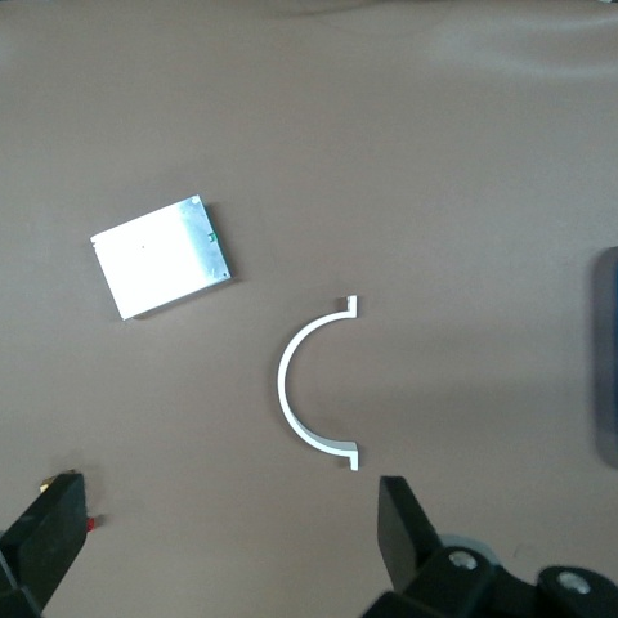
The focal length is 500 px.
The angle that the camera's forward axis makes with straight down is 5 degrees.
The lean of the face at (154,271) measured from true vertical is 89 degrees.
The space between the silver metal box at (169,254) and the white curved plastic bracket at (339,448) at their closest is 10.1 cm.
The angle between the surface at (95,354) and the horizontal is 0 degrees.
